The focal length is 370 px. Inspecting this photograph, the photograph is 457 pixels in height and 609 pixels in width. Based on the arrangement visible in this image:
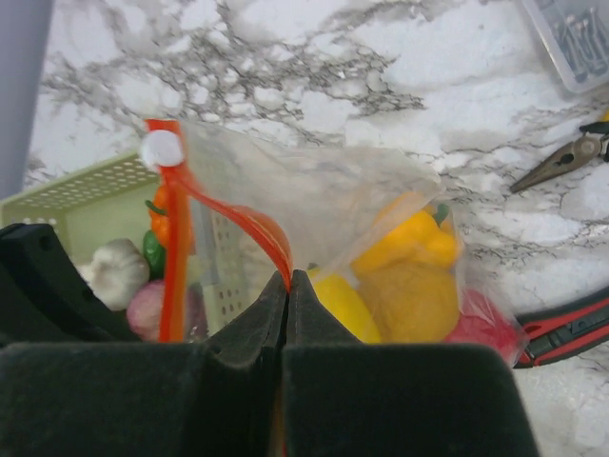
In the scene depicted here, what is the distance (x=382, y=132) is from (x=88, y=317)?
287 millimetres

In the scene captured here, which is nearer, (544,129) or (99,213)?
(544,129)

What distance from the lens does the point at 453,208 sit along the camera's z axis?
33.3 cm

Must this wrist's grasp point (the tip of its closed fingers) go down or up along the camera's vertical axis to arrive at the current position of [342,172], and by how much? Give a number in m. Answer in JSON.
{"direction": "up", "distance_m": 0.077}

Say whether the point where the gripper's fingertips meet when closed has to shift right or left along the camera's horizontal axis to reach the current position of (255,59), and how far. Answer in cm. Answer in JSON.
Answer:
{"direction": "left", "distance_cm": 5.1}

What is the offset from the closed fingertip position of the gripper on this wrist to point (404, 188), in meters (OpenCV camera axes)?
(0.096, -0.059, 0.196)

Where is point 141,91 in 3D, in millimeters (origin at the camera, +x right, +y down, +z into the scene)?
(-210, -176, 470)

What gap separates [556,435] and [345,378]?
370 millimetres

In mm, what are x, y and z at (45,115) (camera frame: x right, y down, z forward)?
(-382, -168, 539)

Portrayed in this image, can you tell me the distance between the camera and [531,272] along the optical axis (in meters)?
0.309

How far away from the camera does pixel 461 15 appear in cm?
33.2

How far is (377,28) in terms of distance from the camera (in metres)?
0.360

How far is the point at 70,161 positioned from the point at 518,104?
54.8cm

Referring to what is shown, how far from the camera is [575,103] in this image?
299mm

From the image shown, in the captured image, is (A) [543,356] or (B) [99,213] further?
(B) [99,213]

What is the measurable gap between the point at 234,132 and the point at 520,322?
1.096ft

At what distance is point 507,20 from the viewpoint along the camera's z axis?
1.044 feet

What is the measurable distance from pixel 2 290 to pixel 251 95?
322 millimetres

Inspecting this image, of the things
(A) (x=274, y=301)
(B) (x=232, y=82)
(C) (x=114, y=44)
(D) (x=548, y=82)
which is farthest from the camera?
(C) (x=114, y=44)

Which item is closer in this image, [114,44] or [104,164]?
[104,164]

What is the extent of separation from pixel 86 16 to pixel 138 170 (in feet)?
0.904

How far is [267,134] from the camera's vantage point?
403 mm

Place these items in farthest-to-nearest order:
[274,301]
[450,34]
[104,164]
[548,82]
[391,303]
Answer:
[104,164]
[450,34]
[548,82]
[391,303]
[274,301]

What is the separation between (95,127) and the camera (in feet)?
1.639

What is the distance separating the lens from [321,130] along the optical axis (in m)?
0.380

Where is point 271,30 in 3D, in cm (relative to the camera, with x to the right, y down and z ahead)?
(-3.8, -21.7, 40.3)

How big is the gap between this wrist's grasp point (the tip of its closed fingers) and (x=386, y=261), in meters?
0.153
